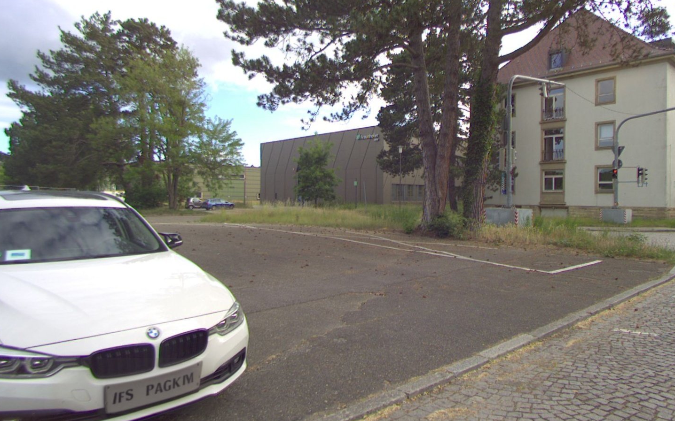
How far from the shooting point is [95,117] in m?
43.7

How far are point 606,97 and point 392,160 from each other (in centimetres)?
2055

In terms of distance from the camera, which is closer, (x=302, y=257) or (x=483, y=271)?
(x=483, y=271)

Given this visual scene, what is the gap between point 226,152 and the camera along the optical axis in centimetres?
4009

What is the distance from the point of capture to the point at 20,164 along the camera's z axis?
42101 millimetres

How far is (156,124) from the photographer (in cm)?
3570

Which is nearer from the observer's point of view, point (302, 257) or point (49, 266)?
point (49, 266)

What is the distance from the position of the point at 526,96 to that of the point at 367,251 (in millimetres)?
36748

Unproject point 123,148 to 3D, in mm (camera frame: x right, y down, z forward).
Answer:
(-19556, -5476, 42399)

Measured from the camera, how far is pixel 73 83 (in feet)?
138

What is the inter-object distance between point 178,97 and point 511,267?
33992 mm

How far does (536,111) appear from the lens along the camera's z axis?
4174 centimetres

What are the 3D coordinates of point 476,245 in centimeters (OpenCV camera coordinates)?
(391, 95, 1319)

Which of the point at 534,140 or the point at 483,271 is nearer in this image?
the point at 483,271

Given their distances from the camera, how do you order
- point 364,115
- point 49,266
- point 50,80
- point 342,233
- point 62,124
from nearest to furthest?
point 49,266 < point 342,233 < point 364,115 < point 62,124 < point 50,80

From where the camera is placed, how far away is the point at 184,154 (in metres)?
40.3

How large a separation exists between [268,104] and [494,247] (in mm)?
9278

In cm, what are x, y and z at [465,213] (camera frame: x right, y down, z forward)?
(454, 11, 1654)

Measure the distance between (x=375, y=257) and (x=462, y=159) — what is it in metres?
7.63

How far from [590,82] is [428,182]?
29.5 m

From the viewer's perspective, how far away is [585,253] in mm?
11824

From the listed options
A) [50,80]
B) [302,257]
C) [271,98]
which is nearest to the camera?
[302,257]

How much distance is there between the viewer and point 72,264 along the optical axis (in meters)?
3.41
